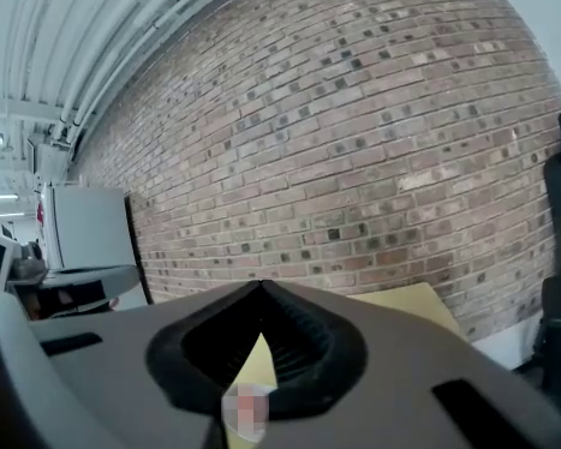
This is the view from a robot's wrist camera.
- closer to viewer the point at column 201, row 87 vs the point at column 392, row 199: point at column 392, row 199
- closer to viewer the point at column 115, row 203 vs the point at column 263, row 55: point at column 263, row 55
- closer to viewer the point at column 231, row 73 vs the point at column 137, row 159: point at column 231, row 73
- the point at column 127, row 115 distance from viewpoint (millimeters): 1016
